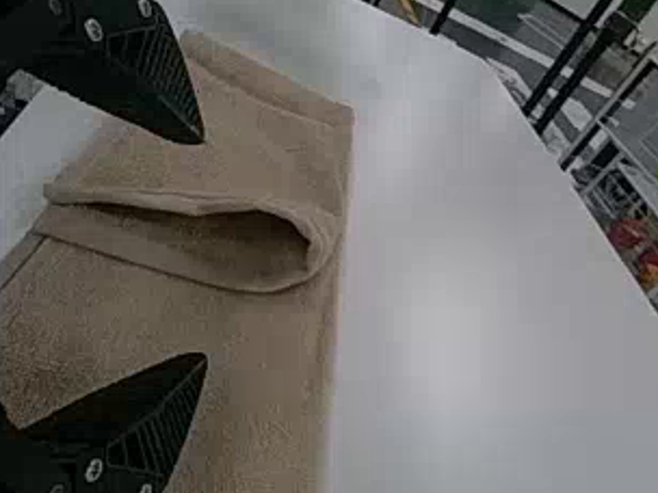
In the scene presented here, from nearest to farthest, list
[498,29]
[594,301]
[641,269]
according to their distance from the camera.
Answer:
[594,301] < [641,269] < [498,29]

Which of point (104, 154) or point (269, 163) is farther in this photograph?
point (269, 163)

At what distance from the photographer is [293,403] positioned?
0.238 meters

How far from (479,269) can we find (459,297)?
51 mm

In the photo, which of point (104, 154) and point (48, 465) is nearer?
point (48, 465)

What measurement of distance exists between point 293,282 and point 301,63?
355 mm

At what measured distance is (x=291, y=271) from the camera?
29.6cm

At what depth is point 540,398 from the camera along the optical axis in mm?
318

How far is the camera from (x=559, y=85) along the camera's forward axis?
4596mm

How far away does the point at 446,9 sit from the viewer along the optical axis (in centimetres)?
186.4

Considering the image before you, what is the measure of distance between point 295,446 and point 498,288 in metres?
0.241

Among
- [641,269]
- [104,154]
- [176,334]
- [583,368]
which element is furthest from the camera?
[641,269]

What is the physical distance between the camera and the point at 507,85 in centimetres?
396.7

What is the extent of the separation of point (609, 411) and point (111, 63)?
382 millimetres

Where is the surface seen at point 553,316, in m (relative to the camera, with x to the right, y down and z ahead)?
(0.198, 0.062, 0.394)

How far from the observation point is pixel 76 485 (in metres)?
0.125

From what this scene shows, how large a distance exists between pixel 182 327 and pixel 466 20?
5.827m

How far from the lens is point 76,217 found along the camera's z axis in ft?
0.892

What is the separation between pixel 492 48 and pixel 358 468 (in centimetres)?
529.8

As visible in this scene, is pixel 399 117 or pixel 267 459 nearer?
pixel 267 459

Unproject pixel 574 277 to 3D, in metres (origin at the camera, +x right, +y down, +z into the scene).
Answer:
(0.253, 0.033, 0.458)

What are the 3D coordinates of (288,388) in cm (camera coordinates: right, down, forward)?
(-2.0, 7.3, 24.4)

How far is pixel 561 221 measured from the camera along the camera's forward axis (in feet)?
1.776
